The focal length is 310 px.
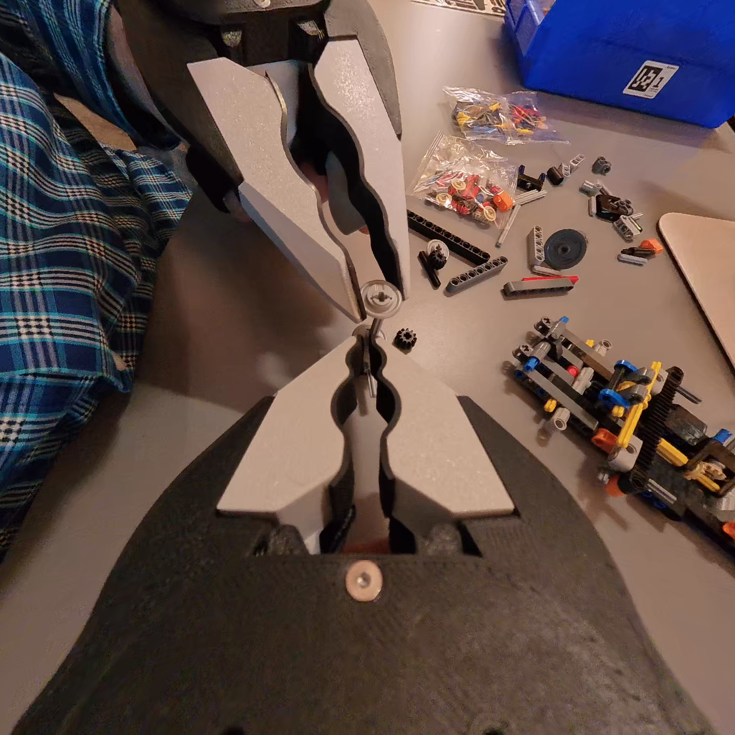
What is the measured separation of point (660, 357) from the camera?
22.0cm

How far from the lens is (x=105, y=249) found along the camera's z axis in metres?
0.130

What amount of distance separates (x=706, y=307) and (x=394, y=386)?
0.992 feet

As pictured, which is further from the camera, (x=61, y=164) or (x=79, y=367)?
(x=61, y=164)

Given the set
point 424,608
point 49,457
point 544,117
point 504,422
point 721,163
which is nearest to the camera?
point 424,608

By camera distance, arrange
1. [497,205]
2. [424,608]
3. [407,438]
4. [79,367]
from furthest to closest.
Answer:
[497,205], [79,367], [407,438], [424,608]

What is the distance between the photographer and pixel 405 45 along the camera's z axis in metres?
0.368

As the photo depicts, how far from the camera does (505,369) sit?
0.647 ft

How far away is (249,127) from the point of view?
10.8 centimetres

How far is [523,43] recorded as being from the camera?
1.120 ft

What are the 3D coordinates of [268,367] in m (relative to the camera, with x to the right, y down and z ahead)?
(-0.056, 0.000, 0.175)

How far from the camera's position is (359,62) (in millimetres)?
122

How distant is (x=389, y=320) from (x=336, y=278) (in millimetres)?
85

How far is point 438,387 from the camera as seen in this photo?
0.099 metres

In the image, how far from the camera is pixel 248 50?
0.386ft

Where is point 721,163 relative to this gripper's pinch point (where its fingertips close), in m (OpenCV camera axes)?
(0.411, -0.222, 0.206)

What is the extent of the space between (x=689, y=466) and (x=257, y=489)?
23.5 centimetres

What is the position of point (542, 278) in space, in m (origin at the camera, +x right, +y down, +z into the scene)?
(0.131, -0.067, 0.230)

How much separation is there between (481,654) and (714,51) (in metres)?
0.579

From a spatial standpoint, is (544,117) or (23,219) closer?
(23,219)

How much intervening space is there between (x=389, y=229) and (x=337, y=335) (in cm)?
7.9

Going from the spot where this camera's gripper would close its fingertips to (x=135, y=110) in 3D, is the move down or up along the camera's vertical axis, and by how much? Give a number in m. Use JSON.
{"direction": "up", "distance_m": 0.134}

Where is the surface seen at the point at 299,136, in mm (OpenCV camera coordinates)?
(-33, -111, 148)

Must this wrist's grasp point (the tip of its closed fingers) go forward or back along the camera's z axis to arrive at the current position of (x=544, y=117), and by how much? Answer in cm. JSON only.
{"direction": "forward", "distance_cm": 17.3}

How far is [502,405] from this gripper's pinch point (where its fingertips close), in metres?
0.095

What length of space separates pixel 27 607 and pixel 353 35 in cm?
25.6

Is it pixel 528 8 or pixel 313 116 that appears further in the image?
pixel 528 8
